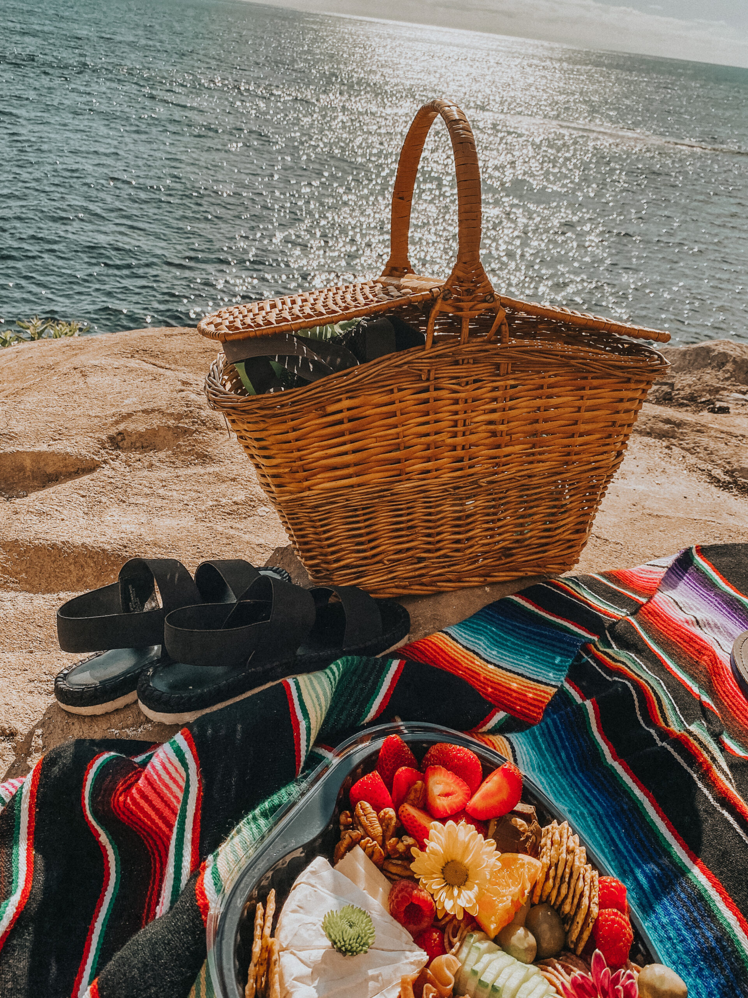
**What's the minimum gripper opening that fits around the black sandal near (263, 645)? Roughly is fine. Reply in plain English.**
3 inches wide.

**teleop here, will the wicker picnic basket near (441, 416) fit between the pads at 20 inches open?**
Yes.

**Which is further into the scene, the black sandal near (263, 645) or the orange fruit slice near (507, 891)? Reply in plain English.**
The black sandal is farther.

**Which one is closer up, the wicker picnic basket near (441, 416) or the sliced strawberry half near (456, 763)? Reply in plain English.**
The sliced strawberry half is nearer the lens.

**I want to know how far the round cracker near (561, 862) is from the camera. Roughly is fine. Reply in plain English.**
Maybe 16 inches.

